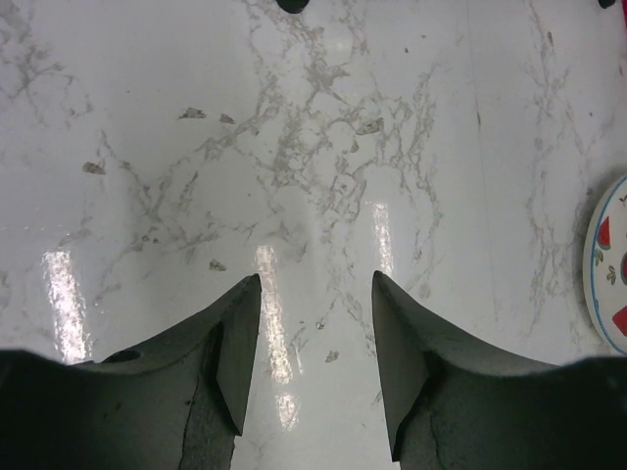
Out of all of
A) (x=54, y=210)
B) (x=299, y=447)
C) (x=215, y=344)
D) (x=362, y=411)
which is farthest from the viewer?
(x=362, y=411)

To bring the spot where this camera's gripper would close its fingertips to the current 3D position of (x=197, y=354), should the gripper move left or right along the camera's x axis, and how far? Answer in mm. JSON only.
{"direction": "left", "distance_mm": 22}

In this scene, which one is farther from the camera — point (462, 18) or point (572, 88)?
point (572, 88)

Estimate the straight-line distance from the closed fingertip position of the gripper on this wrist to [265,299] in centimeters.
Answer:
10.6

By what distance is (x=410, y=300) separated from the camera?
11.3 cm

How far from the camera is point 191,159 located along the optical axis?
22.6cm

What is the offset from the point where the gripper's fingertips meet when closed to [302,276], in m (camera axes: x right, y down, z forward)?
(-0.010, 0.008, 0.110)

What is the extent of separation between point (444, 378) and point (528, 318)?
355 mm

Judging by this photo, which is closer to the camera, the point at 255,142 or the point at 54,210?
the point at 54,210

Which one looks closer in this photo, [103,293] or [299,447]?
[103,293]

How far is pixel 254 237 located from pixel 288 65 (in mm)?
116

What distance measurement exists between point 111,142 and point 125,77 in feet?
0.12

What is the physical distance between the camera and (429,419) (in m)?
0.07

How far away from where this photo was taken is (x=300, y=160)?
257 millimetres

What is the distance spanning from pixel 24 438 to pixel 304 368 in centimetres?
23.6

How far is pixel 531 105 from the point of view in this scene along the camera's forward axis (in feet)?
1.19

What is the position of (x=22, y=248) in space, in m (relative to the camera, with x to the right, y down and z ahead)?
(-0.149, 0.006, 0.190)

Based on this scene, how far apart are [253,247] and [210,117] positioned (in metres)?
0.08

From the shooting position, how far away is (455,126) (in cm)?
31.8

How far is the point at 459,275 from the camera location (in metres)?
0.32

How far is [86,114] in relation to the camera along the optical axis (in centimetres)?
20.2

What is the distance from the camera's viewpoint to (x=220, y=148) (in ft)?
0.77

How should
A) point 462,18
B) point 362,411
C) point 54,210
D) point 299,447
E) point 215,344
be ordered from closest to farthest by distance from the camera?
point 215,344
point 54,210
point 299,447
point 362,411
point 462,18

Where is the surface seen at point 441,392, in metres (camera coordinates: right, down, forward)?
(0.021, 0.027, 0.065)

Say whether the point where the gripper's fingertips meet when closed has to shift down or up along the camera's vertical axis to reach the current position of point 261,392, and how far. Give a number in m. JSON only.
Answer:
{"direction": "down", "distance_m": 0.082}

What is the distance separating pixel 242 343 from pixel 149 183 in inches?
5.49

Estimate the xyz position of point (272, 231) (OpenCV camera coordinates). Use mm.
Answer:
(-30, -3, 249)
